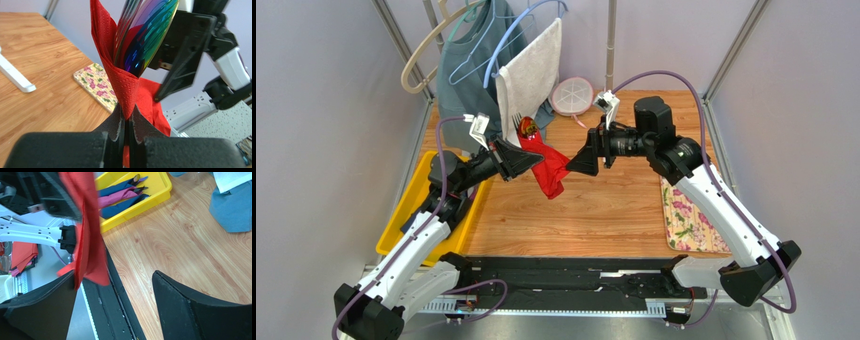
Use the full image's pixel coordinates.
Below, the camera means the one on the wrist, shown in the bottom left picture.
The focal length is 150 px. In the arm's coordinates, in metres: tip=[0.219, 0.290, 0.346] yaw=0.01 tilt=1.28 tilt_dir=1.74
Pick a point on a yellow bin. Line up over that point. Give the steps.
Yellow bin: at (136, 214)
Spot straight below the gripper: (172, 297)
Error right in the picture ≈ -0.086 m
Error up in the picture ≈ 0.299 m
Picture right, in the arm's axes = (cos(yaw), sin(yaw)) = (cos(0.01), sin(0.01)) = (1.000, 0.010)
Picture up, in the arm's axes = (-sin(yaw), cos(yaw)) = (-0.010, 1.000)
Move = error right × picture right + error up × picture up = -0.086 × (1.000, 0.010) + 0.299 × (-0.010, 1.000) = (-0.089, 0.298) m
New position = tip + move = (0.219, 0.290) + (-0.089, 0.298) = (0.130, 0.588) m
Distance to move = √((-0.089)² + 0.298²) = 0.311 m
Already lined up (within 0.02 m)? 0.311 ≥ 0.02, so no
